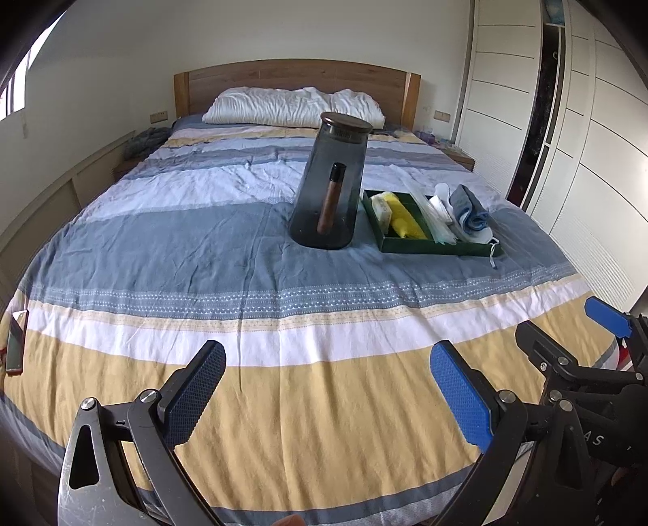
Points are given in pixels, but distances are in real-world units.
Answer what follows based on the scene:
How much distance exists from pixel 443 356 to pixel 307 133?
138.4 centimetres

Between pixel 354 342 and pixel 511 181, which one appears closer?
pixel 354 342

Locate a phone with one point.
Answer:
(16, 342)

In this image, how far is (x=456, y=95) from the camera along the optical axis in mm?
1536

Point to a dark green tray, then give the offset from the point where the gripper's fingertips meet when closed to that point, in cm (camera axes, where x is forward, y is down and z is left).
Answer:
(438, 247), offset (33.4, -9.1, -23.0)

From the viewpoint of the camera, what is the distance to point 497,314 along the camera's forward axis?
1.200 ft

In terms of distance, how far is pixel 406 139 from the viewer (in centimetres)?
129.5

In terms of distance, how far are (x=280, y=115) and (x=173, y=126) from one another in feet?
2.633

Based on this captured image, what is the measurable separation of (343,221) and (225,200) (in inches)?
13.10

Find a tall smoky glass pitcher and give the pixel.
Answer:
(330, 181)

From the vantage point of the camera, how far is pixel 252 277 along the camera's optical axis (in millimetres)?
393

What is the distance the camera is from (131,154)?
4.255ft

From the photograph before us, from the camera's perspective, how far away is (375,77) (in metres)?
1.392

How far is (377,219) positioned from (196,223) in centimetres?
39.5

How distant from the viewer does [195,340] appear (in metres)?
0.300

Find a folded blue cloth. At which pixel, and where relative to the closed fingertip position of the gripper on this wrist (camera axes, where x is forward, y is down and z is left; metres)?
(470, 208), offset (0.342, -0.182, -0.327)

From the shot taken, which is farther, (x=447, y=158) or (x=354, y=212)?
(x=447, y=158)

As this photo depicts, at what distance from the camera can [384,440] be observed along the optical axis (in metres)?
0.226

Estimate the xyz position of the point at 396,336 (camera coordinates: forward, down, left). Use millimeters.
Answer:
(328, 86, -100)

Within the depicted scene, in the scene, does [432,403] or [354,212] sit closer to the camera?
[432,403]

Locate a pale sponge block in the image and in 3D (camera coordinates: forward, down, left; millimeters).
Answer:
(380, 206), at (498, -142, -117)

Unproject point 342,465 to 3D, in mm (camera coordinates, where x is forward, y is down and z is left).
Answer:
(204, 199, -19)

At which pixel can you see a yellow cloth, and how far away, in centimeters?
[405,218], 48.4 centimeters
